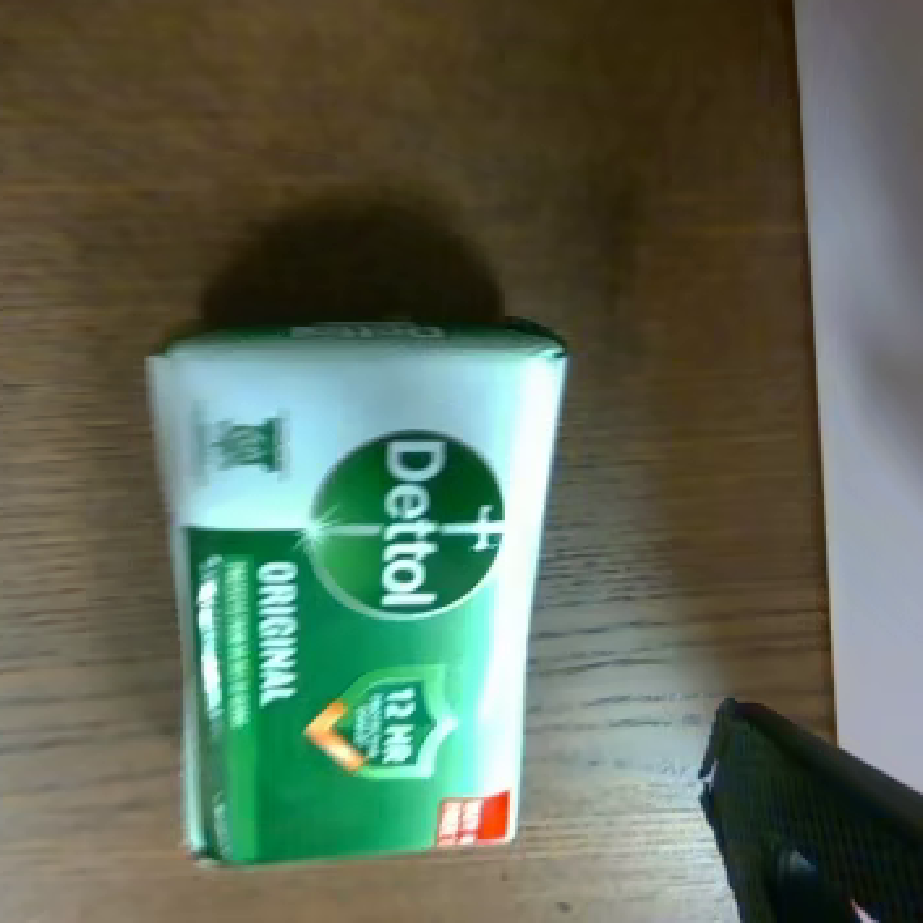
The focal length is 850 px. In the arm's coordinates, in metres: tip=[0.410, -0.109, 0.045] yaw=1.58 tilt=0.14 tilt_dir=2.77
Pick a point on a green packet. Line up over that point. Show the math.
Green packet: at (356, 435)
Going straight down, the gripper lands at: (325, 631)
Gap right in the image ≈ 0.004 m
Gap up in the image ≈ 0.029 m
Image right, in the arm's axes = (cos(yaw), sin(yaw)) = (cos(1.58), sin(1.58)) = (-0.009, 1.000)
Image up, in the arm's axes = (-sin(yaw), cos(yaw)) = (-1.000, -0.009)
Move = gap right × image right + gap up × image up = 0.004 × (-0.009, 1.000) + 0.029 × (-1.000, -0.009) = (-0.029, 0.004) m
Target = tip + move = (0.410, -0.109) + (-0.029, 0.004) = (0.381, -0.105) m
Distance to move = √((-0.029)² + 0.004²) = 0.029 m
Already lined up (within 0.02 m)? 0.029 ≥ 0.02, so no
